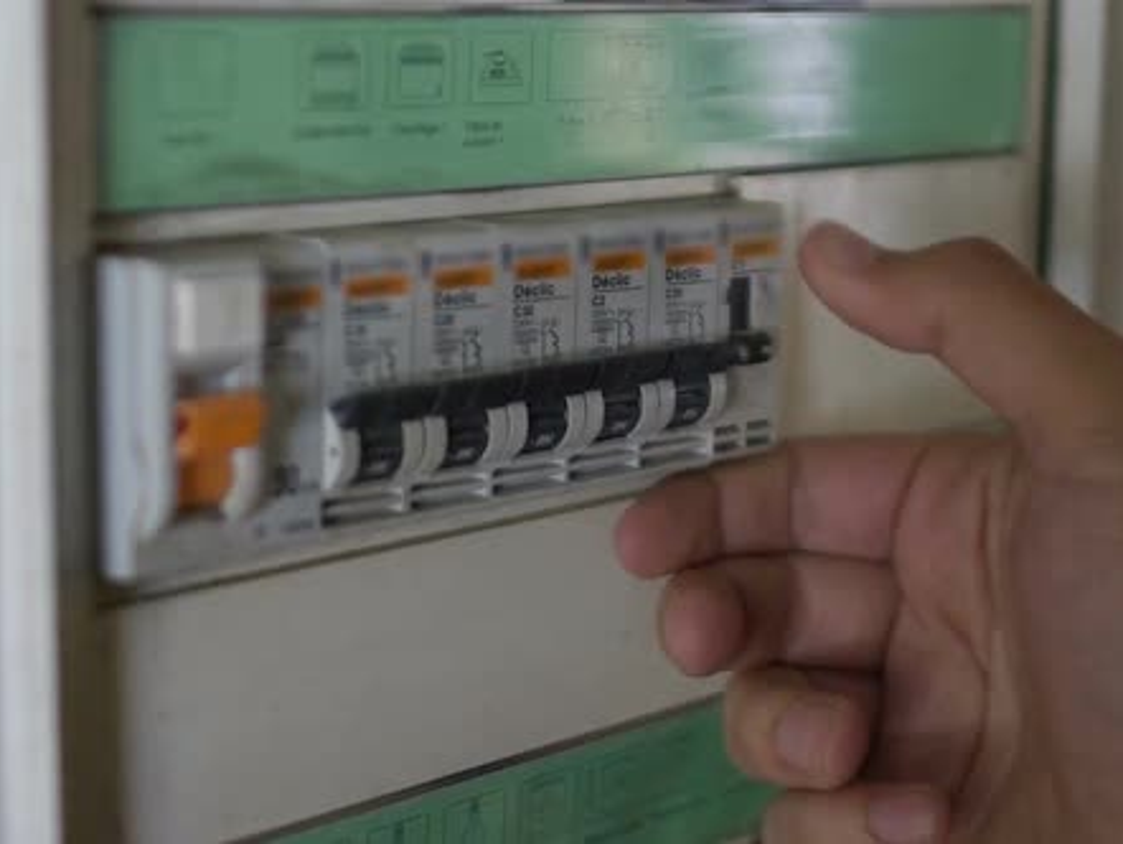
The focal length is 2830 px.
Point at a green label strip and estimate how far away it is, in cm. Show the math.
Pixel: (534, 100)
Edges: (107, 115), (1022, 77)
Size in the image = sqrt((1022 - 107)**2 + (115 - 77)**2) = 916 px
Real size ~ 16.4 cm
Distance from the camera = focal length * real size / size in the image = 2830 * 16.4 / 916 = 50.7 cm
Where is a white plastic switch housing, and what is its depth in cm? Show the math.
Pixel: (425, 380)
Edges: (105, 441), (771, 308)
Size in the image = sqrt((771 - 105)**2 + (441 - 308)**2) = 679 px
Real size ~ 11.6 cm
Distance from the camera = focal length * real size / size in the image = 2830 * 11.6 / 679 = 48.3 cm
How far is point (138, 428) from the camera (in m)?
0.453
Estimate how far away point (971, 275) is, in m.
0.493
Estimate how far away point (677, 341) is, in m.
0.526
